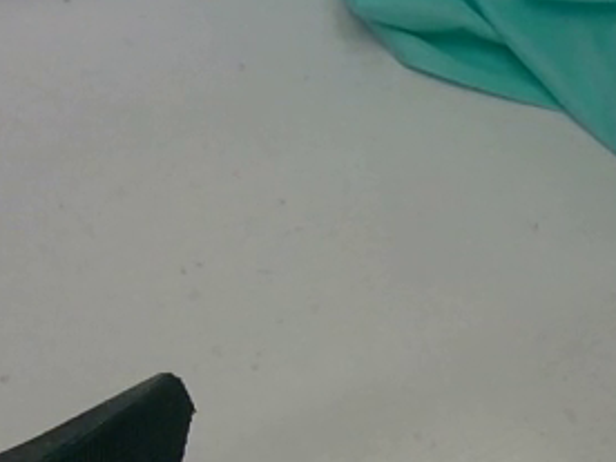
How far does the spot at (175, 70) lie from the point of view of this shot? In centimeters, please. 49.0 cm
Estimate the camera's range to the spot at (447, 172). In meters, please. 0.461 m
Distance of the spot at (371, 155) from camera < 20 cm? no
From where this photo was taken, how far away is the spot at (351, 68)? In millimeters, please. 499 mm
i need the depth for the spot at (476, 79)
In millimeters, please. 496 mm
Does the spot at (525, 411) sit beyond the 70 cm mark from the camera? no
